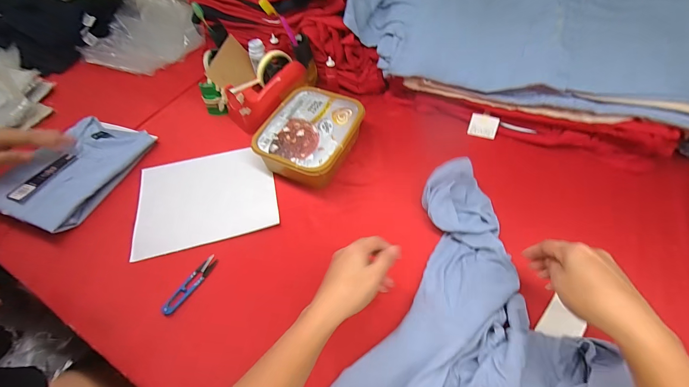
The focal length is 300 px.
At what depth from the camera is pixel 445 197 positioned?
499mm

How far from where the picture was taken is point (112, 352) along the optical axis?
0.42 meters

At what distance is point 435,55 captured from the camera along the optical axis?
1.890 feet

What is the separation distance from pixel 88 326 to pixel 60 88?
2.246 feet

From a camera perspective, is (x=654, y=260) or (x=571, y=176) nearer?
(x=654, y=260)

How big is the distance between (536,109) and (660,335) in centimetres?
41.8

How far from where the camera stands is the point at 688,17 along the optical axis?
1.597 ft

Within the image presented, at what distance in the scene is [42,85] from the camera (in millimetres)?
776

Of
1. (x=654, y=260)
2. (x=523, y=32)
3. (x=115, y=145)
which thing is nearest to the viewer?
(x=654, y=260)

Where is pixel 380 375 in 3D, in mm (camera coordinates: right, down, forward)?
(45, 231, 380)

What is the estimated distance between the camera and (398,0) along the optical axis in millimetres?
602

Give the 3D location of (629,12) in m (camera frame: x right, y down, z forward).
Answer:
(0.481, -0.306, 0.505)

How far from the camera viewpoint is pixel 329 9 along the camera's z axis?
0.62m

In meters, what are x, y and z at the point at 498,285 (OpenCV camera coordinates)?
(0.219, 0.131, 0.427)

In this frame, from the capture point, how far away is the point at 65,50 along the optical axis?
0.87m

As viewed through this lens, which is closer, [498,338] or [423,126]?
[498,338]

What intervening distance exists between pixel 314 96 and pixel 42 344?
0.74 m

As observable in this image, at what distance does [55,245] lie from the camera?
1.676 feet

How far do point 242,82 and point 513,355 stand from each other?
2.344ft

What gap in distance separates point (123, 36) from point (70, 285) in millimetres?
726

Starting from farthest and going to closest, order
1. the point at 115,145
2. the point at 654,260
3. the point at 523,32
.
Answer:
the point at 115,145 > the point at 523,32 > the point at 654,260

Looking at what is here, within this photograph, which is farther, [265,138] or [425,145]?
[425,145]

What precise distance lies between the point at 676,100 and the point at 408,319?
20.57 inches
